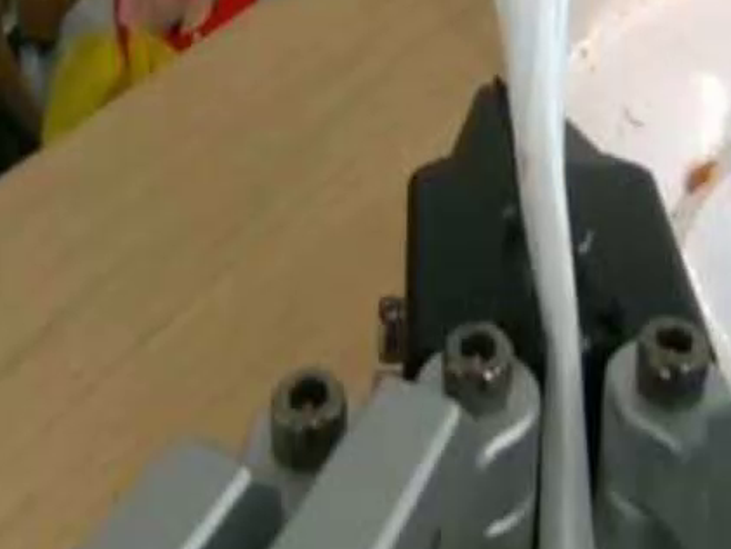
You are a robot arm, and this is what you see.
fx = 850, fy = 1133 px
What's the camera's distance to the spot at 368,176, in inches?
Somewhere near 21.7 in.
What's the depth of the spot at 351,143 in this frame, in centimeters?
Somewhere near 56.7 cm.
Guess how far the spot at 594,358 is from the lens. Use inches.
Maybe 4.2 in.
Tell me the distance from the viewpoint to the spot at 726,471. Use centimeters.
It's roughly 8.6 cm from the lens.
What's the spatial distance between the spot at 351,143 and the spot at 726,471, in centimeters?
I get 49.0 cm.
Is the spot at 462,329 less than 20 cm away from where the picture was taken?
yep
